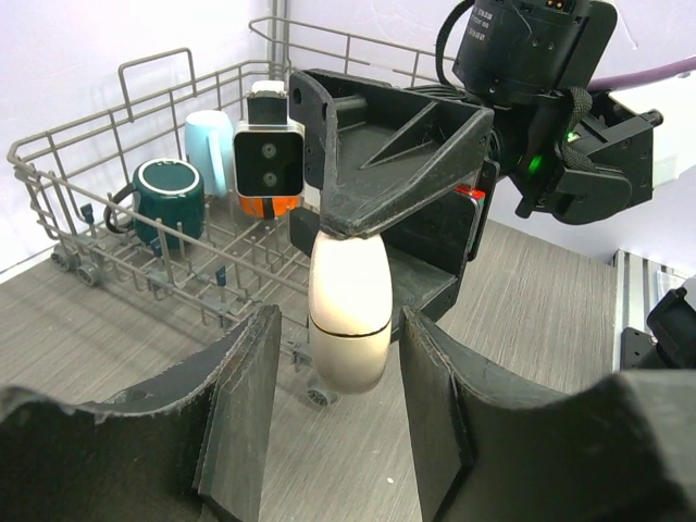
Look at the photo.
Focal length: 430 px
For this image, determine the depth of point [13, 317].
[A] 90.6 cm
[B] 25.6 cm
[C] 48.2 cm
C
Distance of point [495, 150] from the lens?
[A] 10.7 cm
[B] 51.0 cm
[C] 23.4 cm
C
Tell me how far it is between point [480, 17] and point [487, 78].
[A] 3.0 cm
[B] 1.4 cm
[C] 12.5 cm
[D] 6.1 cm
A
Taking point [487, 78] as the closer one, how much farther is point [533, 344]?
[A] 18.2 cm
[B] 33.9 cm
B
